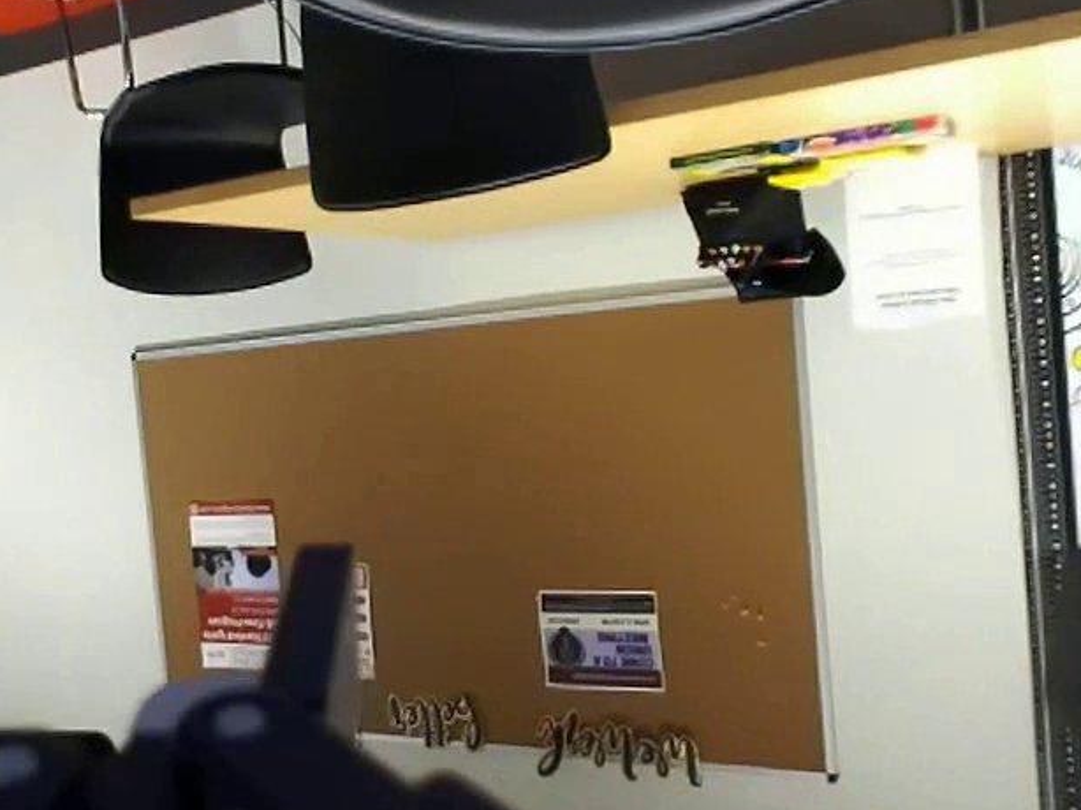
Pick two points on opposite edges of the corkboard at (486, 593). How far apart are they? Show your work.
Actual size ≈ 97.7 cm
Edges: (464, 325), (499, 741)
Apparent size = sqrt((499 - 464)^2 + (741 - 325)^2) = 417 px
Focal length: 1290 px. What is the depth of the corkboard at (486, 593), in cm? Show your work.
Depth = focal length * actual size / apparent size = 1290 * 97.7 / 417 = 302.2 cm
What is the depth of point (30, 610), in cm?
382.3
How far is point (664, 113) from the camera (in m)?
1.646
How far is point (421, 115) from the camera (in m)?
1.637
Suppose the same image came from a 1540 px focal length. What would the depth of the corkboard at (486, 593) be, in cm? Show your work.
Depth = focal length * actual size / apparent size = 1540 * 97.7 / 417 = 360.8 cm
